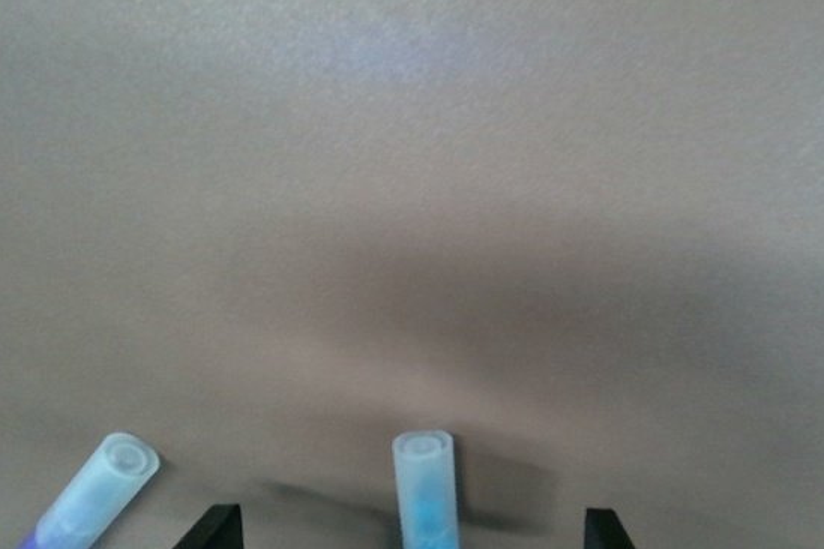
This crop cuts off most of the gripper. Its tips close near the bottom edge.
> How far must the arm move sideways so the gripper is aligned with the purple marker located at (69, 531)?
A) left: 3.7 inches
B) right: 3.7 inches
A
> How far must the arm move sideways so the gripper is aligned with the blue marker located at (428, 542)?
right: 0.1 inches
